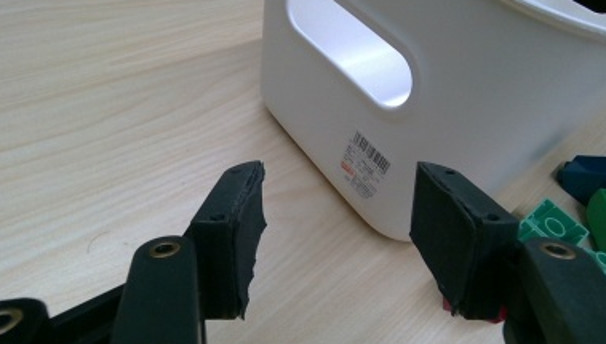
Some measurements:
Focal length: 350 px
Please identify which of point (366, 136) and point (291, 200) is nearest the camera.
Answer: Point (366, 136)
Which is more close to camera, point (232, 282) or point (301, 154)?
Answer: Point (232, 282)
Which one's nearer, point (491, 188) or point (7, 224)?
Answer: Point (491, 188)
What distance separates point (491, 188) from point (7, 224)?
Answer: Roughly 9 inches
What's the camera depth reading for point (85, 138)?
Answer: Roughly 9 inches
